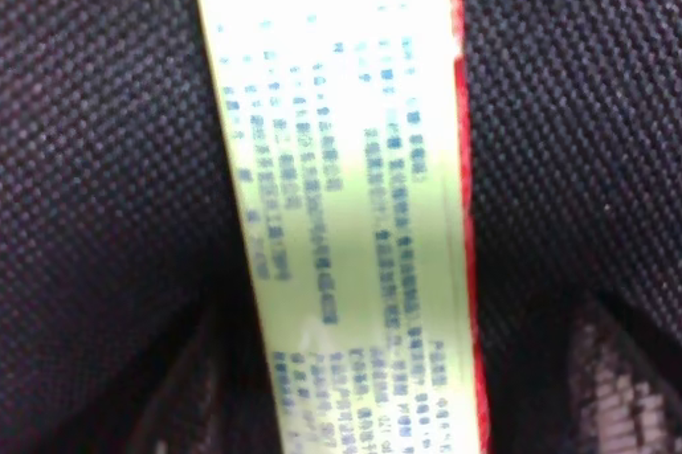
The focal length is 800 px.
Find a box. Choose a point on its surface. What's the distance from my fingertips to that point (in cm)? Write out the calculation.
Where the fingertips would meet: pixel (408, 349), depth ~ 12.0 cm
Box: pixel (342, 166), depth ~ 9.6 cm
Ahead = object depth - fingertip depth = 9.6 - 12.0 = -2.4 cm
Right of the fingertips ~ -0.9 cm
Down from the fingertips ~ -2.8 cm
Total distance = sqrt(ahead**2 + right**2 + down**2) = sqrt((-2.4)**2 + (-0.9)**2 + (-2.8)**2) = 3.8 cm
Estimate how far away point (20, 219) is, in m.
0.115
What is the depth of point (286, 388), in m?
0.108
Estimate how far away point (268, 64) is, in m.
0.092
